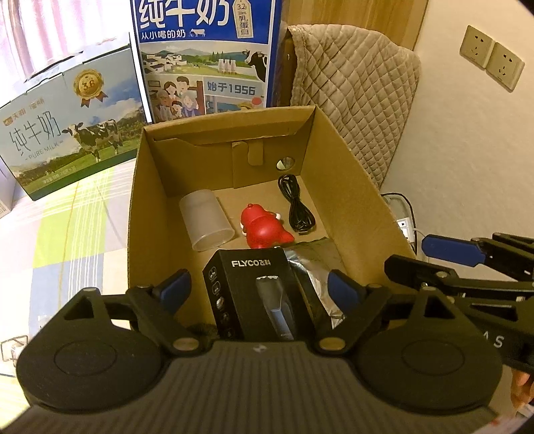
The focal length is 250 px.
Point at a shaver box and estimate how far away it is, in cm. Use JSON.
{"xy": [256, 300], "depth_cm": 20.7}
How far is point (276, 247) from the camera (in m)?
0.258
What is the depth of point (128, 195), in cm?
34.9
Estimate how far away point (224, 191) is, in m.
0.361
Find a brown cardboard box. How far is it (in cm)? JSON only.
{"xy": [230, 154], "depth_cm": 31.0}
